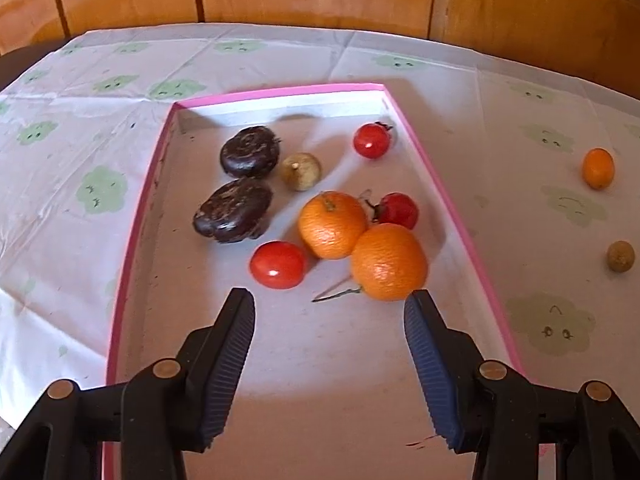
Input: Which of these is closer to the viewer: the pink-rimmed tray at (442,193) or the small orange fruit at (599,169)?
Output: the pink-rimmed tray
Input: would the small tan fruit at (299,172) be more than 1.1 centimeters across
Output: yes
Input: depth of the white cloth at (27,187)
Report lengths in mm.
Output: ~269 millimeters
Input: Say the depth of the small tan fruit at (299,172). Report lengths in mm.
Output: ~246 millimeters
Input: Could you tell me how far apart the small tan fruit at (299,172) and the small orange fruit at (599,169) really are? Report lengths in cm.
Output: ~26.6 centimeters
